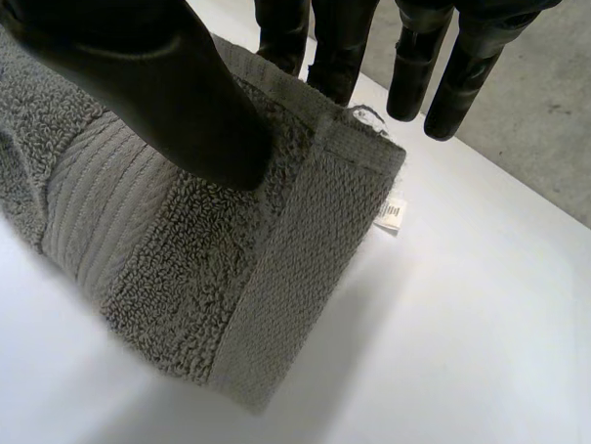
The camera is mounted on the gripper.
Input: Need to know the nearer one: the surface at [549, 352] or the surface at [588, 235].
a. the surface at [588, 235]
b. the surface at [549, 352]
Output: b
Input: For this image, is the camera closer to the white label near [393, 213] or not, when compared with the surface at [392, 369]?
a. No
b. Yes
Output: a
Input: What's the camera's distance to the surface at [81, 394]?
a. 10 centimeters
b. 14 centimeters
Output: b
